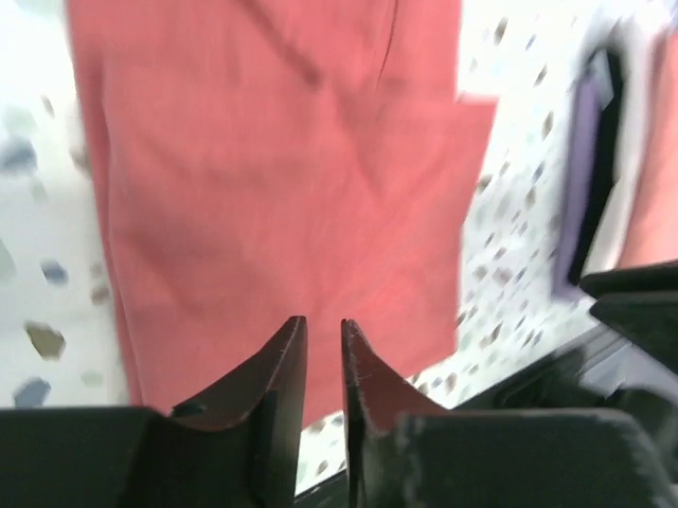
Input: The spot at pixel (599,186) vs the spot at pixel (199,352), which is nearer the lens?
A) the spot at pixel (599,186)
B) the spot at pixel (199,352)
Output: B
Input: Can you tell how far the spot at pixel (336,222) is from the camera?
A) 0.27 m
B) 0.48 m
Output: A
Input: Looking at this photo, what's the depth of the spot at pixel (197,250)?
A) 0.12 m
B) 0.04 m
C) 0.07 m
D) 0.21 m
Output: D
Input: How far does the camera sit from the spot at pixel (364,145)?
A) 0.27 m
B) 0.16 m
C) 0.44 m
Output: A
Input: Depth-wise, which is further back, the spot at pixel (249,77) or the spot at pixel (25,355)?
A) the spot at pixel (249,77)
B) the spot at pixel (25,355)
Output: A
